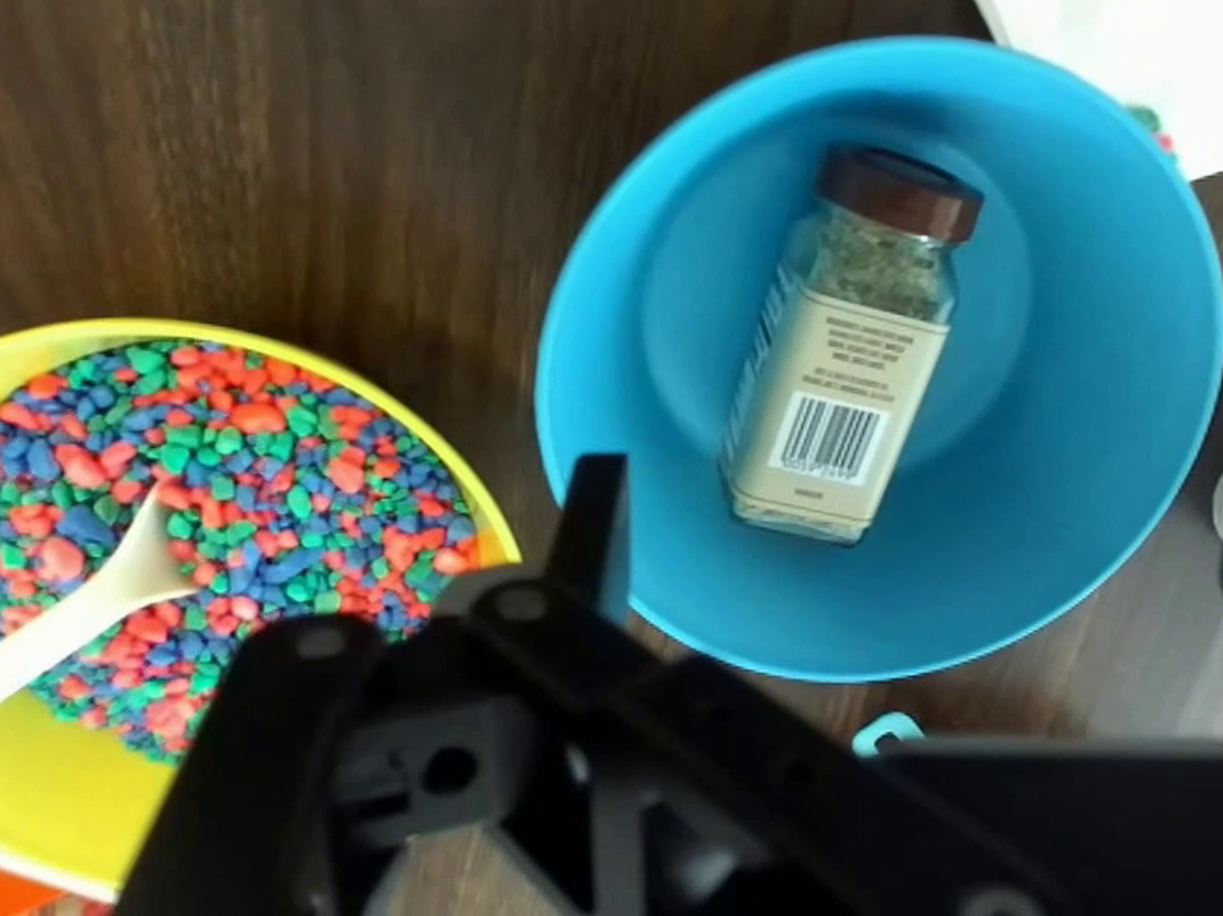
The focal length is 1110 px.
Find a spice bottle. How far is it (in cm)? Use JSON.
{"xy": [846, 385], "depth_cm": 29.8}
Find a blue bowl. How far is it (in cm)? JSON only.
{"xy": [1058, 432], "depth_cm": 33.3}
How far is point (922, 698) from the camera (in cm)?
41.4
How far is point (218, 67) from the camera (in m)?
0.29
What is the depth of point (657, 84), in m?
0.31
